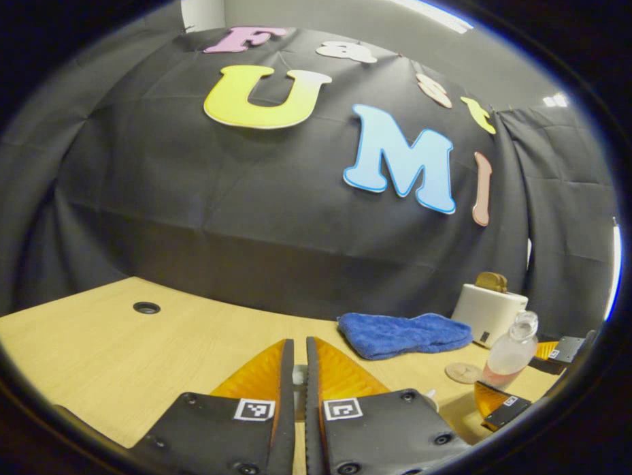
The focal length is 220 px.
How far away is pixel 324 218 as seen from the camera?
1.731 ft

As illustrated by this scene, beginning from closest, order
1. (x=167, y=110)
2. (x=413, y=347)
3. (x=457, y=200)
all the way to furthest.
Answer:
(x=413, y=347) → (x=167, y=110) → (x=457, y=200)

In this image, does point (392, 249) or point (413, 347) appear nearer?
point (413, 347)

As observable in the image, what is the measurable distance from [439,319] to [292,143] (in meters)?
0.692

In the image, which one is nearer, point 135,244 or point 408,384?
point 408,384

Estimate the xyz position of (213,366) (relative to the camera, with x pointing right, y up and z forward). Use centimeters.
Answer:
(-13.3, -19.6, 21.8)

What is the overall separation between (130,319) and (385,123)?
2.756 ft

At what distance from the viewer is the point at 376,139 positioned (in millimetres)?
562

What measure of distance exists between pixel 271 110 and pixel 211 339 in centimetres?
62.0

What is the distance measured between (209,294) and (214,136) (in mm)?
460

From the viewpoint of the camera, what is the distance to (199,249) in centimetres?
46.7

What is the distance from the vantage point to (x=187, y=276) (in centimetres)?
46.5

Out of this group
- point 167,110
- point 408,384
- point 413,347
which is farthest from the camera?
point 167,110

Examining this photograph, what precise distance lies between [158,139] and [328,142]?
0.469 meters

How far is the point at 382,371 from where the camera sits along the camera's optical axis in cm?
29.5

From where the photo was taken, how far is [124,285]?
36.1cm

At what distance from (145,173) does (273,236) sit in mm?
396

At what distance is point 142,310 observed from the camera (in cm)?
29.0

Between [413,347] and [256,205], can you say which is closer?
[413,347]

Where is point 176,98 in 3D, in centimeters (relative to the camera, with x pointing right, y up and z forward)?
(-40.3, 48.9, 42.4)

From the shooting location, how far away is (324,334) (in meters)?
0.432

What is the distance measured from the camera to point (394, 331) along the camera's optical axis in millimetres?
422

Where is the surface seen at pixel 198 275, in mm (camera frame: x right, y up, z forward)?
(-288, -105, 471)
